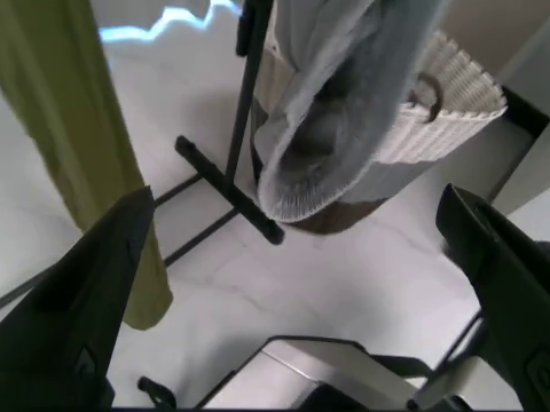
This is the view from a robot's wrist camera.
Point (242, 221) lies at roughly 0.970 m from the camera.
Between point (406, 385) and point (369, 213), the more distant from the lens is point (369, 213).
The distance between the lens and point (395, 288) is 0.978 m.
The distance separating point (6, 247) and point (242, 221) is roughly 0.540 m.
The scene depth at point (6, 247) is 0.806 m.
The depth of point (540, 87) is 1.342 m.
Looking through the camera, point (155, 123) is about 1.075 m away.
